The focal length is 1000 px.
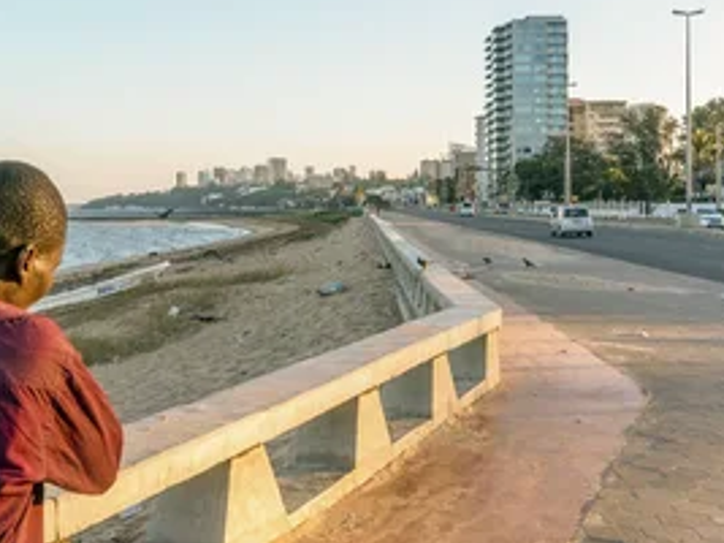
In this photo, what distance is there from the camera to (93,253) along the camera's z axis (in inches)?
2993

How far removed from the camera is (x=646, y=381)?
8.76 meters

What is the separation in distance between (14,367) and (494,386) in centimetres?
683

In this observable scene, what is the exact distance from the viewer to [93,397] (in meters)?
1.67

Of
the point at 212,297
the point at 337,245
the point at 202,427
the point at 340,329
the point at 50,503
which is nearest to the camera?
the point at 50,503

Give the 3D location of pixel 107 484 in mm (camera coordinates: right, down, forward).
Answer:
(-441, 366, 1718)

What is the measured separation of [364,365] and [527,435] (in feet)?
5.75

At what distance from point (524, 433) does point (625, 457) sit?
0.75m

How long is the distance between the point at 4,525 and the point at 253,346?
623 inches

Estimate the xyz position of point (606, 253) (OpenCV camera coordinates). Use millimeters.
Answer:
(7415, -559, 30882)

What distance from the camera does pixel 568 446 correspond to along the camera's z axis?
6.28m

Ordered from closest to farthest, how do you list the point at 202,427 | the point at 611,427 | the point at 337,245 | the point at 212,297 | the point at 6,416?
the point at 6,416
the point at 202,427
the point at 611,427
the point at 212,297
the point at 337,245

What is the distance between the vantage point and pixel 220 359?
652 inches

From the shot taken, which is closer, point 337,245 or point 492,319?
point 492,319

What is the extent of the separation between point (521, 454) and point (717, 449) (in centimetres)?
126

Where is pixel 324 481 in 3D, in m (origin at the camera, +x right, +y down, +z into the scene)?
(-0.20, 1.05, 5.07)

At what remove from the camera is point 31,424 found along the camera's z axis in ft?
5.28

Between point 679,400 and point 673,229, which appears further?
point 673,229

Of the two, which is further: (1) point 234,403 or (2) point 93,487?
(1) point 234,403

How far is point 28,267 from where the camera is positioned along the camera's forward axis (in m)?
1.74

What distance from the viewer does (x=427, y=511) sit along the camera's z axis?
4.95m

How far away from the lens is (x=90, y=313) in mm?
27502

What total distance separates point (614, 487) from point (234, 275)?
102 ft
